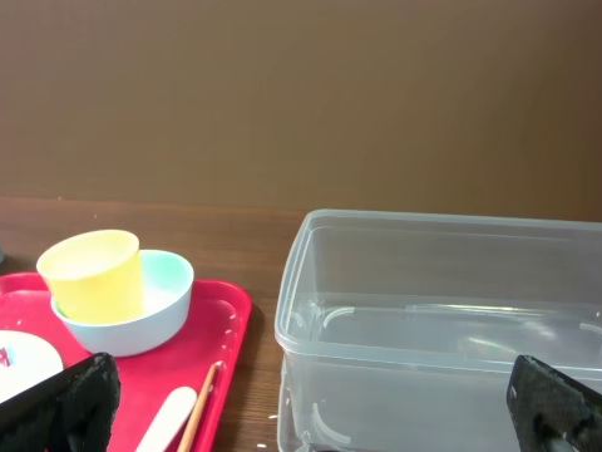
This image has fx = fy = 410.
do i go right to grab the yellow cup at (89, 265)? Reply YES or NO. NO
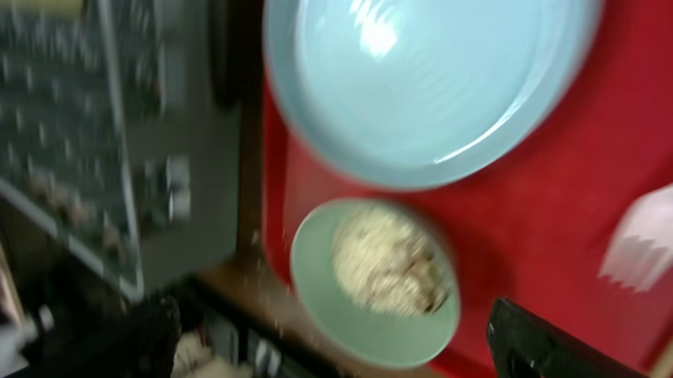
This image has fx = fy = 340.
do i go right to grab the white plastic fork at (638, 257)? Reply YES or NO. YES
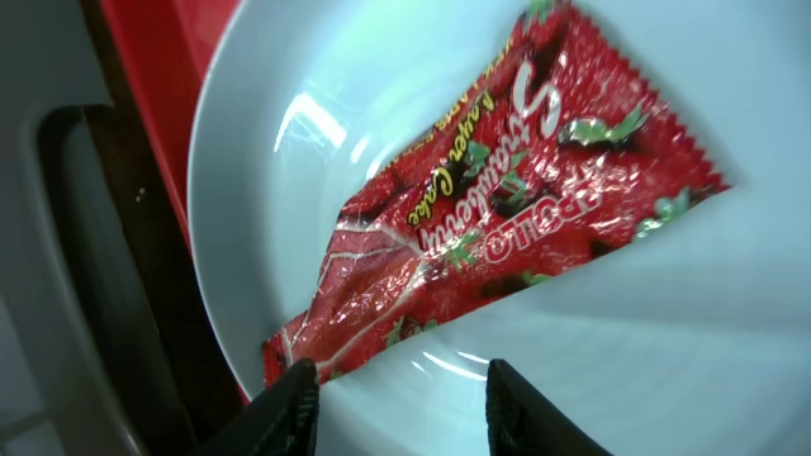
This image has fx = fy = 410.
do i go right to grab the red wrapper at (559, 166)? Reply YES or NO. YES
